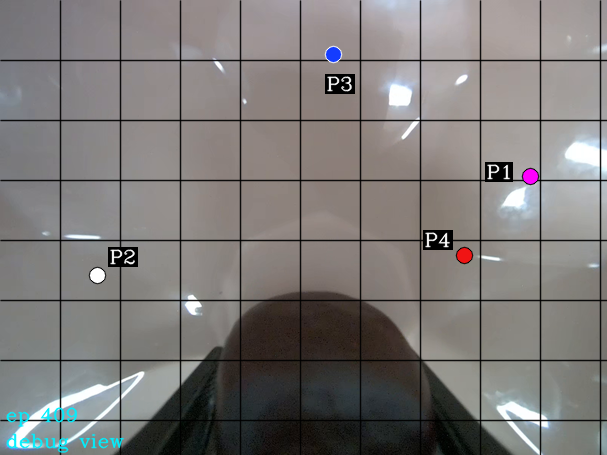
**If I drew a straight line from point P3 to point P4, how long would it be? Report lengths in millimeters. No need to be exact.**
69 millimeters

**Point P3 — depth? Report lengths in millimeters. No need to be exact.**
62 millimeters

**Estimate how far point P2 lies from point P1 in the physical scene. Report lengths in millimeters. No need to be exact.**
131 millimeters

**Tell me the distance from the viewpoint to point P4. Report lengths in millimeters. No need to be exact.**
82 millimeters

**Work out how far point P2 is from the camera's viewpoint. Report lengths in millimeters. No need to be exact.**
81 millimeters

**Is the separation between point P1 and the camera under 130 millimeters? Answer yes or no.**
yes

